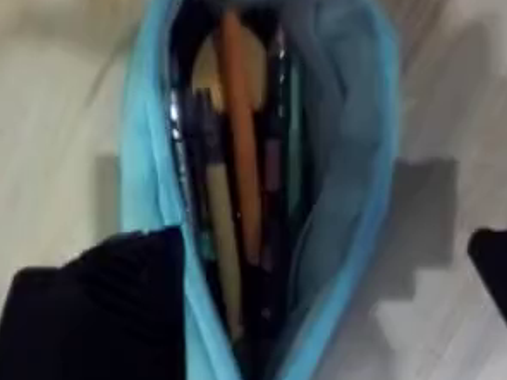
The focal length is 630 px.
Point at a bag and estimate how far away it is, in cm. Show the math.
Location: (335, 24)
Opposite edges: (121, 180), (388, 207)
Size in pixels = sqrt((388 - 121)^2 + (207 - 180)^2) = 268 px
Physical size: about 11.0 cm
Depth = focal length * physical size / size in pixels = 630 * 11.0 / 268 = 25.9 cm
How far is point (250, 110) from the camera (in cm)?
28.2
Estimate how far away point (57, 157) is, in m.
0.322
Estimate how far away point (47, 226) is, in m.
0.327
